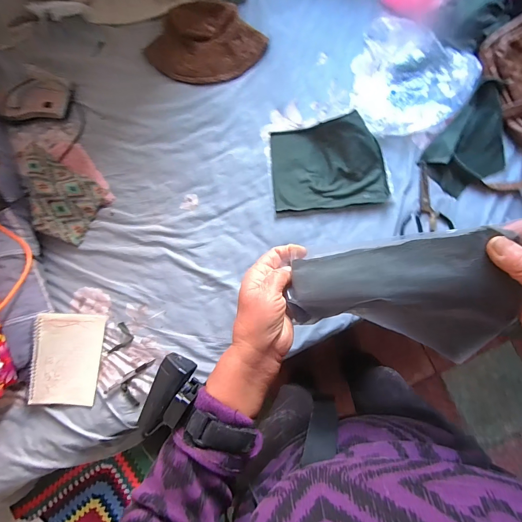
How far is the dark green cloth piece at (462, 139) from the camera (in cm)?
70.8
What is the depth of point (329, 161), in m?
0.706
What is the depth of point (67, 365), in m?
0.718
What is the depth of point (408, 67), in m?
0.707
